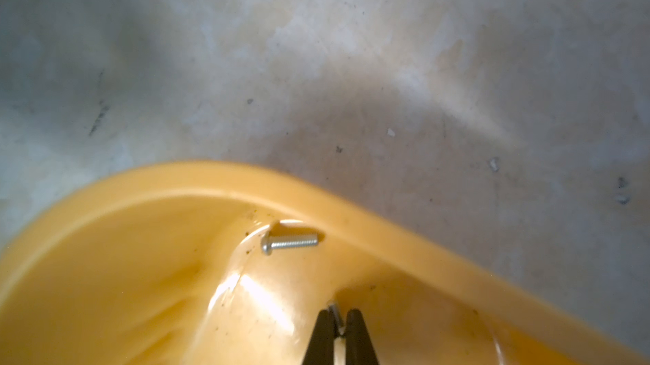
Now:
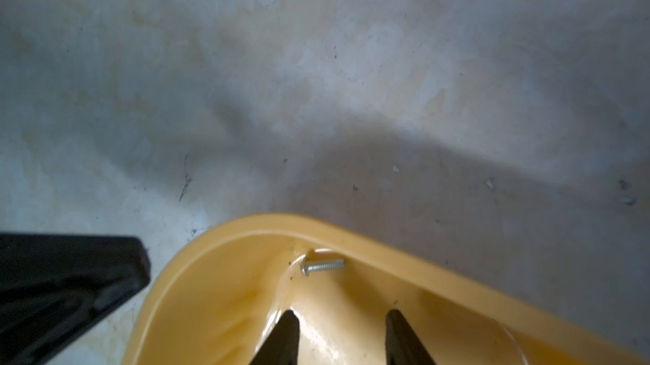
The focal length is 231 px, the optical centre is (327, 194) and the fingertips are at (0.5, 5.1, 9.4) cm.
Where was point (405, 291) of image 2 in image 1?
[385, 277]
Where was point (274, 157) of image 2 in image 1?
[235, 94]
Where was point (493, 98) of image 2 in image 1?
[514, 63]
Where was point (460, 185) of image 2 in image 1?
[461, 162]
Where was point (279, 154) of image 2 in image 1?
[242, 91]
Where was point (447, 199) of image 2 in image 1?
[445, 176]
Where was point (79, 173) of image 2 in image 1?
out of view
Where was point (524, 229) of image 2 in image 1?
[520, 218]
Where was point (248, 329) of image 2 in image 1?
[187, 310]
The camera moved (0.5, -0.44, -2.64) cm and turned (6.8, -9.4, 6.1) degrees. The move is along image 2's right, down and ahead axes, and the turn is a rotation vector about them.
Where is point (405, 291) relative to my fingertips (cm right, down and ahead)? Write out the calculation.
Match in image 1: (385, 277)
Lens distortion: small
Corrected for the turn = (385, 277) rotated by (-6.8, 9.4, -6.1) degrees = (443, 306)
Shift in x = 443 − 405 = 38 px
Pixels from centre = 443 − 327 = 116 px
Depth = (focal length × move right − pixels from centre × move ahead) ÷ shift = (231 × 0.5 − 116 × (-2.64)) ÷ 38 = (115.5 − (-306.24)) ÷ 38 = 421.74 ÷ 38 = 11.1 cm
Right of the camera ≈ 3.8 cm
Down from the camera ≈ 4.4 cm
From the fingertips = (right, down, depth) − fingertips = (3.8, 4.4, 11.1) − (0.5, 5.1, 9.4) = (3.3, -0.7, 1.7) cm
If I closed now, would that point be between the fingertips? no
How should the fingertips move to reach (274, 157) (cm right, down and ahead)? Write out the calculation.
Match in image 1: (235, 94)
Lens distortion: small, but non-square pixels can throw off triangulation
Estimated depth ≈ 13.7 cm
Right of the camera = (x − centre x) × depth ÷ focal length = (274 − 327) × 13.7 ÷ 231 = -3.1 cm
Down from the camera = (y − centre y) × depth ÷ focal length = (157 − 194) × 13.7 ÷ 231 = -2.2 cm
From the fingertips = (right, down, depth) − fingertips = (-3.1, -2.2, 13.7) − (0.5, 5.1, 9.4) = (-3.6, -7.3, 4.3) cm
If I closed now, would that point be between the fingertips? no
